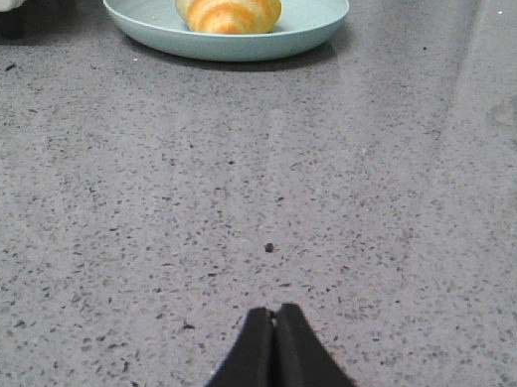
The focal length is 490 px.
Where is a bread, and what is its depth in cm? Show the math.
Pixel: (229, 5)
Endpoints: (177, 8), (280, 8)
Span in pixels = 280 - 177 = 103 px
True span ~ 8.3 cm
Distance = focal length * true span / span in pixels = 490 * 8.3 / 103 = 39.5 cm
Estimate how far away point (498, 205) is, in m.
0.232
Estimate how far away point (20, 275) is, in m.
0.180
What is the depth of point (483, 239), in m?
0.211
